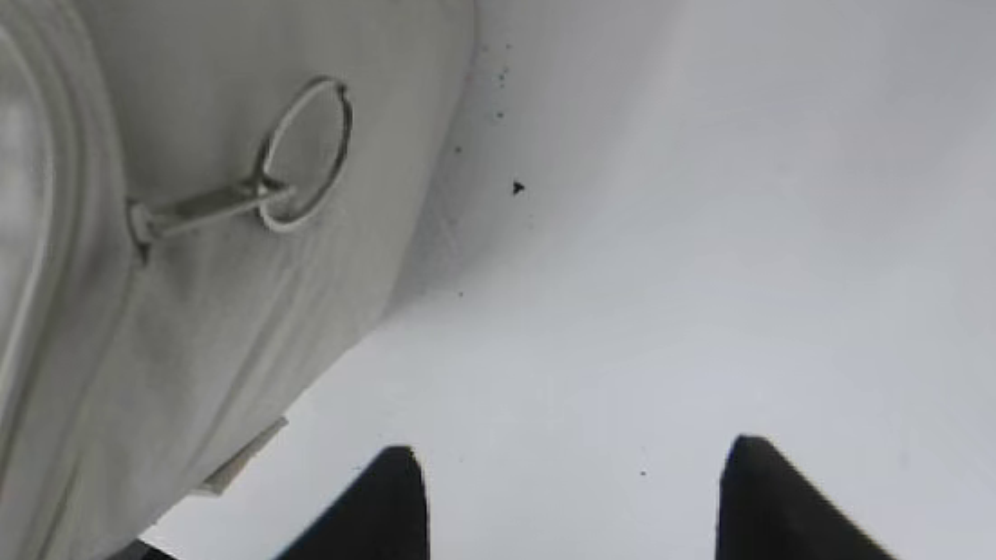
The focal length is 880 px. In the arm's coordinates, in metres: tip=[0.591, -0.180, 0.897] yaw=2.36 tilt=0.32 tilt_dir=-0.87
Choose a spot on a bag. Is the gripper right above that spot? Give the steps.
Bag: at (263, 80)
Spot straight below the gripper: (703, 270)
Offset right in the picture ≈ -0.066 m
Offset up in the picture ≈ 0.050 m
Picture right, in the arm's axes = (cos(yaw), sin(yaw)) = (cos(2.36), sin(2.36)) = (-0.710, 0.704)
Picture up, in the arm's axes = (-sin(yaw), cos(yaw)) = (-0.704, -0.710)
Move = offset right · picture right + offset up · picture up = -0.066 · (-0.710, 0.704) + 0.050 · (-0.704, -0.710) = (0.012, -0.082) m
Target = tip + move = (0.591, -0.180) + (0.012, -0.082) = (0.603, -0.262) m
Length of the move = √(0.012² + (-0.082)²) = 0.083 m
Lined up (within 0.02 m)? 0.083 ≥ 0.02, so no
